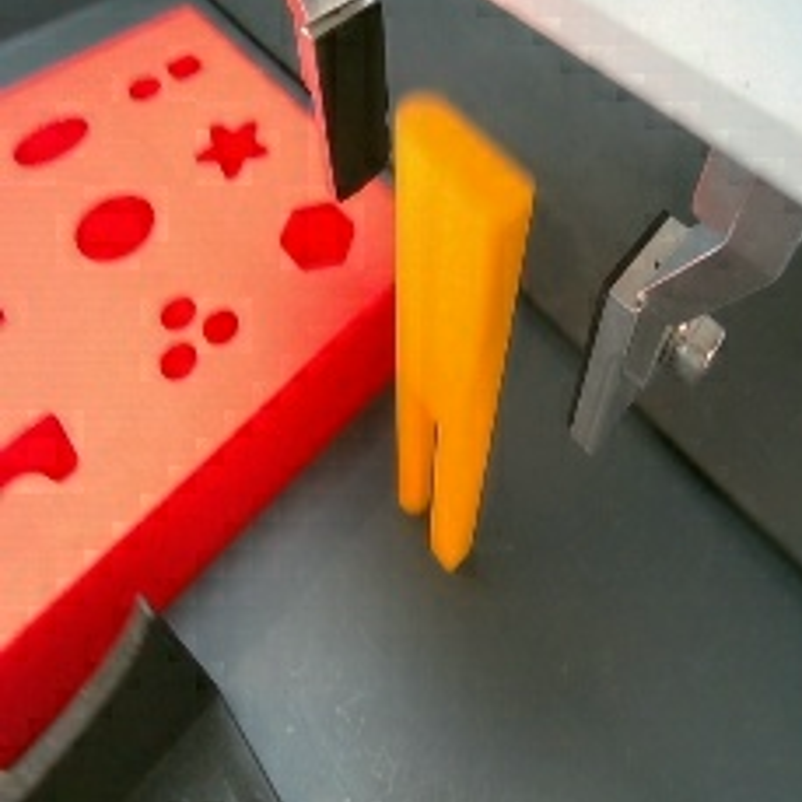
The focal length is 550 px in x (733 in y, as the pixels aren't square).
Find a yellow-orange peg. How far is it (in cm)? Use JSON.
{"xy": [464, 204], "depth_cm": 12.5}
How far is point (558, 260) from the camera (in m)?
0.295
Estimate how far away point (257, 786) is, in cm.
19.4
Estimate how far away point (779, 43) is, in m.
0.064
